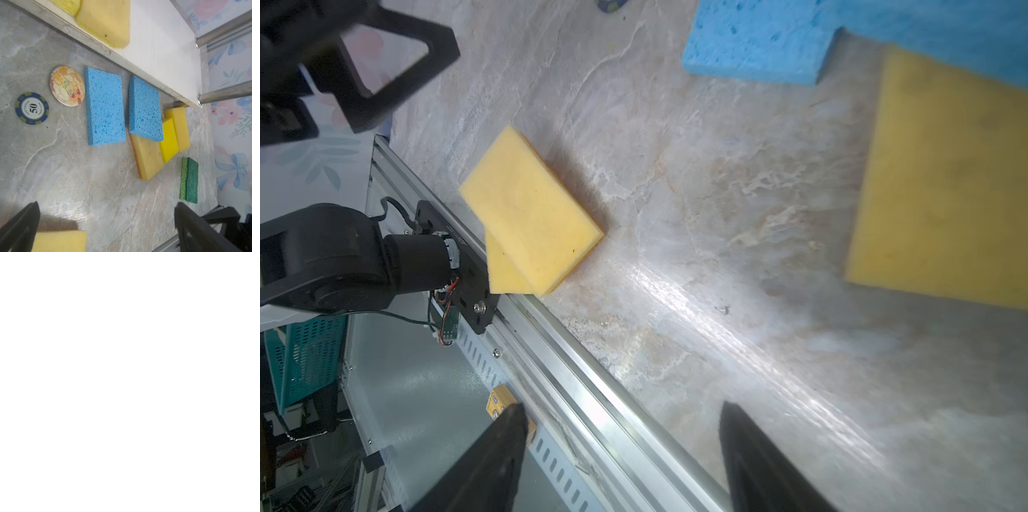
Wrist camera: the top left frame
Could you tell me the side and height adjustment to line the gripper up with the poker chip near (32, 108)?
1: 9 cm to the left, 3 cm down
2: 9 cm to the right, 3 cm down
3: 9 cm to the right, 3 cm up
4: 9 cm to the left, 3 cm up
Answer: 4: 9 cm to the left, 3 cm up
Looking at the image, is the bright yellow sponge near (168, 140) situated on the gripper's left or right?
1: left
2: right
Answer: 2: right
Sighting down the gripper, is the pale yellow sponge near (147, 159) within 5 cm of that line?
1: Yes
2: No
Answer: 2: No
